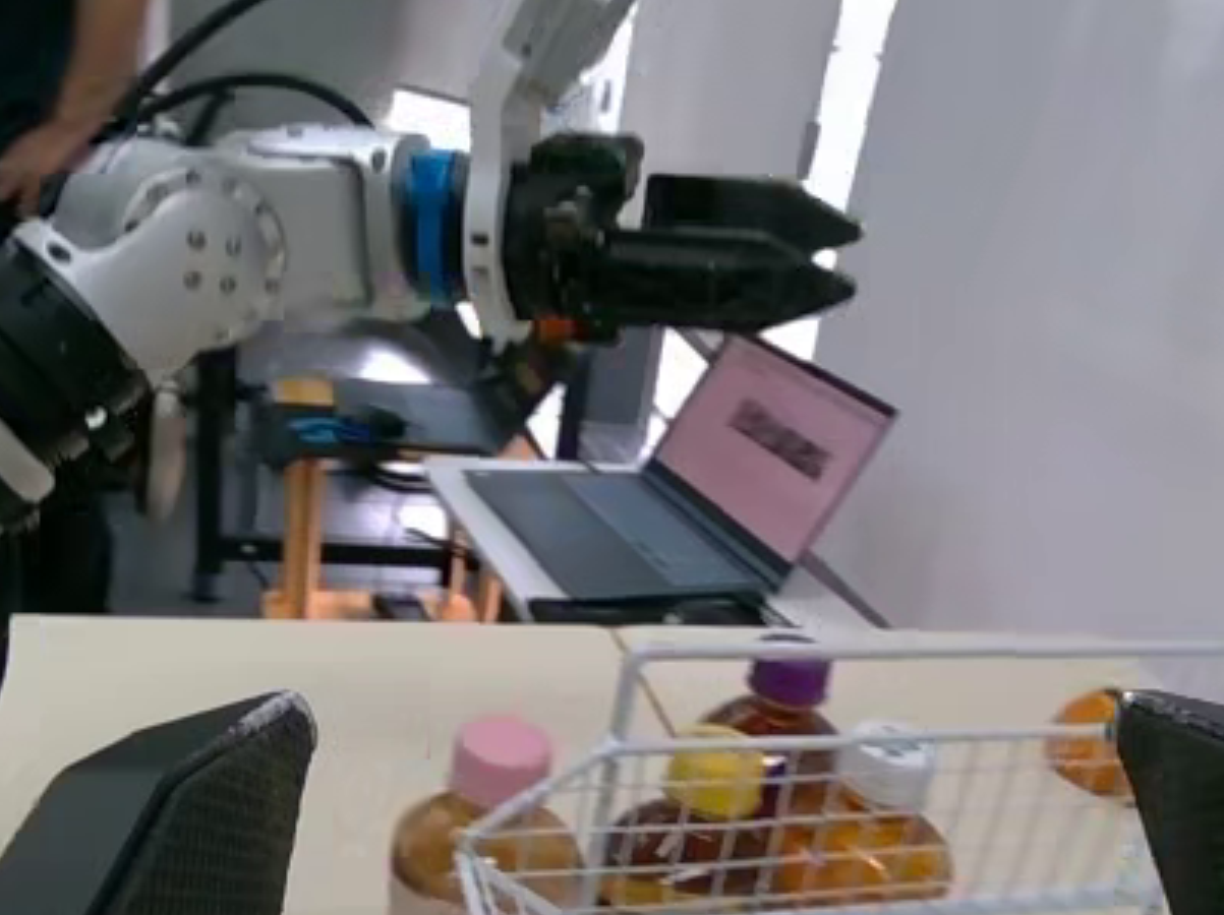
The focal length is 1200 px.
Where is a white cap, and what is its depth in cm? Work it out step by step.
Pixel: (886, 764)
Edges: (837, 757), (931, 772)
Size in pixels = sqrt((931 - 837)^2 + (772 - 757)^2) = 95 px
Actual size ≈ 3.1 cm
Depth = focal length * actual size / size in pixels = 1200 * 3.1 / 95 = 39.2 cm
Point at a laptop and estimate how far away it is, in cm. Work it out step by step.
Pixel: (770, 437)
Edges: (547, 572), (877, 399)
Size in pixels = sqrt((877 - 547)^2 + (572 - 399)^2) = 373 px
Actual size ≈ 37.2 cm
Depth = focal length * actual size / size in pixels = 1200 * 37.2 / 373 = 119.7 cm
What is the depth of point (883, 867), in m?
0.384
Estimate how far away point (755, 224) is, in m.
0.382
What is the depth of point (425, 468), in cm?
131.9
